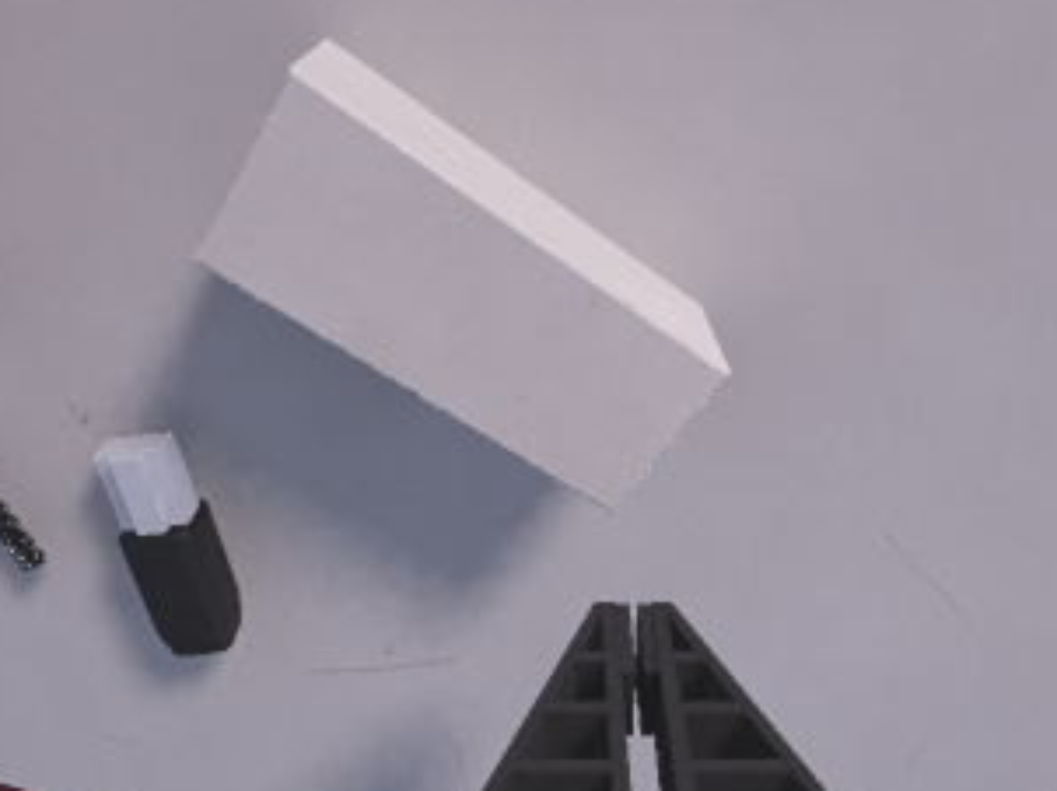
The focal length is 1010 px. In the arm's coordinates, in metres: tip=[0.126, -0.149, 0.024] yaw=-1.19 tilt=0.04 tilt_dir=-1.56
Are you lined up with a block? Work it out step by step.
Block: pixel (460, 281)
Going straight down, the gripper lands at: (610, 495)
Offset right in the image: about -0.024 m
Offset up in the image: about 0.051 m
Image right, in the arm's axes = (cos(yaw), sin(yaw)) = (cos(-1.19), sin(-1.19)) = (0.372, -0.928)
Image up, in the arm's axes = (-sin(yaw), cos(yaw)) = (0.928, 0.372)
Move = offset right * image right + offset up * image up = -0.024 * (0.372, -0.928) + 0.051 * (0.928, 0.372) = (0.038, 0.041) m
Goal = tip + move = (0.126, -0.149) + (0.038, 0.041) = (0.164, -0.108) m
Length of the move = sqrt(0.038^2 + 0.041^2) = 0.056 m
Lined up (within 0.02 m)? 0.056 >= 0.02, so no
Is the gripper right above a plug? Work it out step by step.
Plug: pixel (169, 544)
Going straight down, the gripper lands at: (610, 495)
Offset right in the image: about -0.078 m
Offset up in the image: about 0.000 m
Image right, in the arm's axes = (cos(yaw), sin(yaw)) = (cos(-1.19), sin(-1.19)) = (0.372, -0.928)
Image up, in the arm's axes = (-sin(yaw), cos(yaw)) = (0.928, 0.372)
Move = offset right * image right + offset up * image up = -0.078 * (0.372, -0.928) + 0.000 * (0.928, 0.372) = (-0.029, 0.072) m
Goal = tip + move = (0.126, -0.149) + (-0.029, 0.072) = (0.097, -0.077) m
Length of the move = sqrt((-0.029)^2 + 0.072^2) = 0.078 m
Lined up (within 0.02 m)? 0.078 >= 0.02, so no
